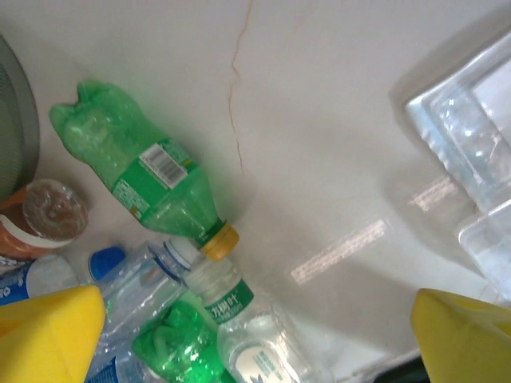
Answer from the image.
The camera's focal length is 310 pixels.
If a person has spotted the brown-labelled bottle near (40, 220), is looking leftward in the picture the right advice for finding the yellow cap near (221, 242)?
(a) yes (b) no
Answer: (b)
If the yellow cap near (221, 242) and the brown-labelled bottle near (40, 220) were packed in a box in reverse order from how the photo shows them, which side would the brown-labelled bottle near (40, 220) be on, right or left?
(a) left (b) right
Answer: (b)
